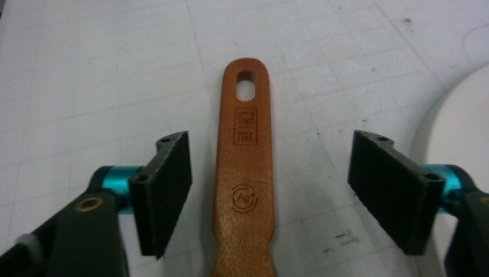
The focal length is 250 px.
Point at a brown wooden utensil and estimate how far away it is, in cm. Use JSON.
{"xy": [246, 173], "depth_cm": 10.5}
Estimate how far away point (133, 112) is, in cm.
13.0
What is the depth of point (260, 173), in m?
0.105
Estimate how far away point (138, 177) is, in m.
0.066
